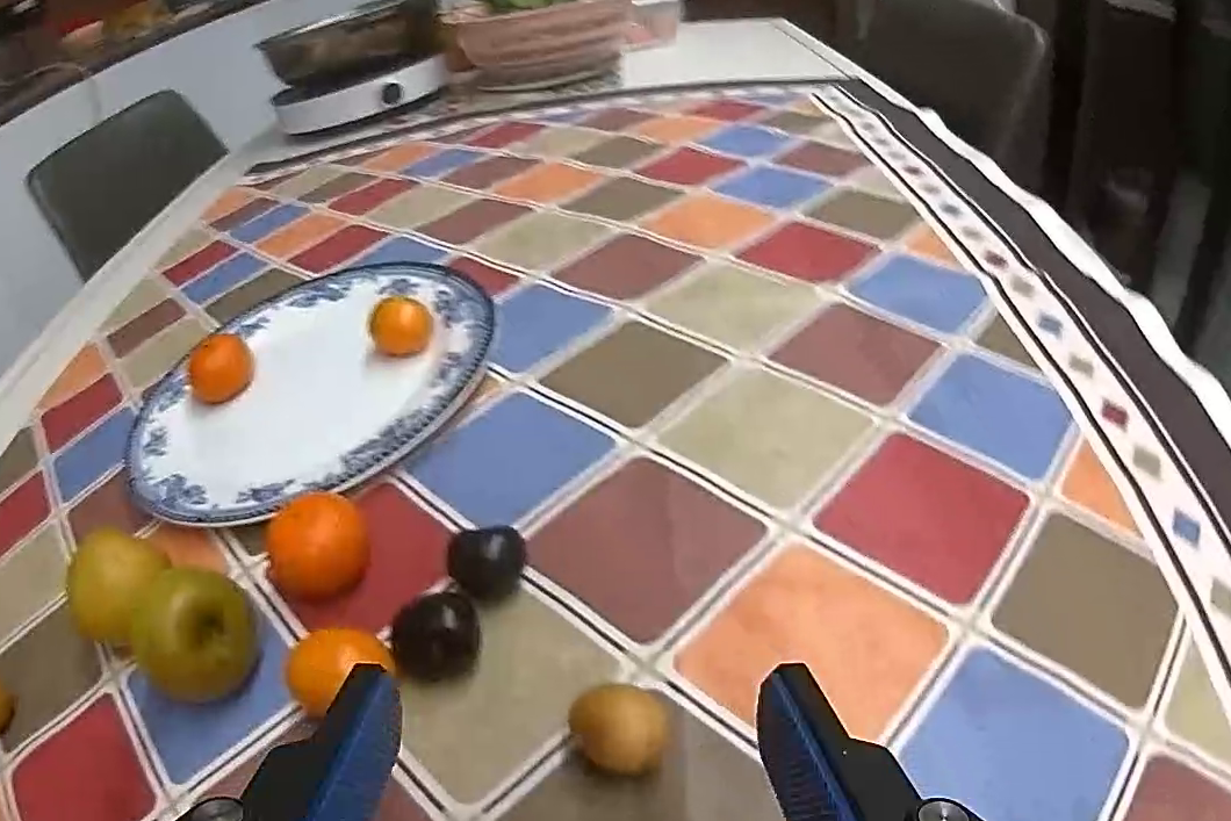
Question: More than 10 millimeters wide: is that true of the small brown kiwi-like fruit at (623, 725)? Return a boolean.
Answer: True

Question: Need the closer of the small brown kiwi-like fruit at (623, 725) and the apple at (196, 625) to the camera.
Answer: The small brown kiwi-like fruit, I think.

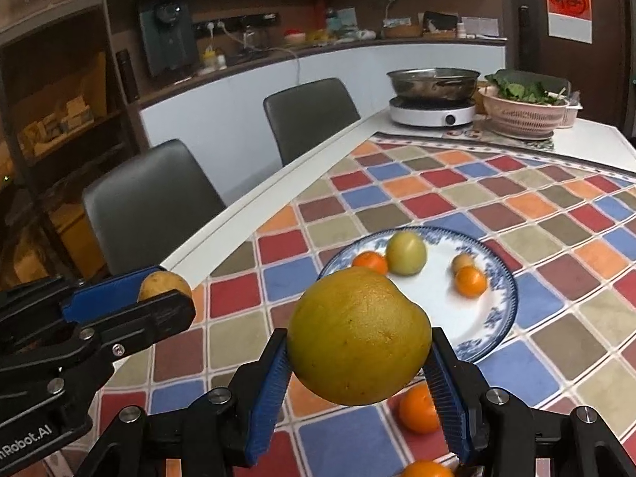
Question: More than 60 millimeters wide: is that true of the large yellow fruit at (357, 337)? Return a boolean.
Answer: False

Question: Need the closer of the blue-rimmed plate and the green fruit at (405, 253) to the camera.
Answer: The blue-rimmed plate, I think.

